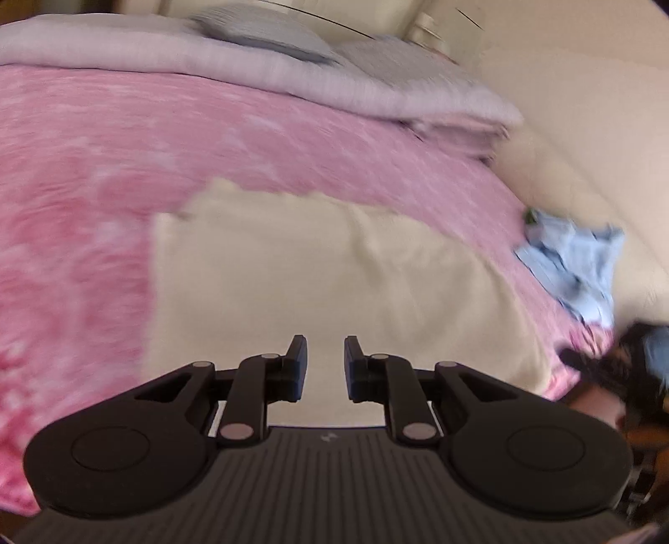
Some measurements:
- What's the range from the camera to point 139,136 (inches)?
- Approximately 15.7 in.
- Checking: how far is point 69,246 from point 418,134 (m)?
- ~1.028 m
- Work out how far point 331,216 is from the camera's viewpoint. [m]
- It's about 0.400 m away.
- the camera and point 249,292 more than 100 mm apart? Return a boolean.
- True
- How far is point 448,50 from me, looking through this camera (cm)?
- 154.0 cm.
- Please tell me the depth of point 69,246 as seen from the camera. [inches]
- Roughly 8.8 in.
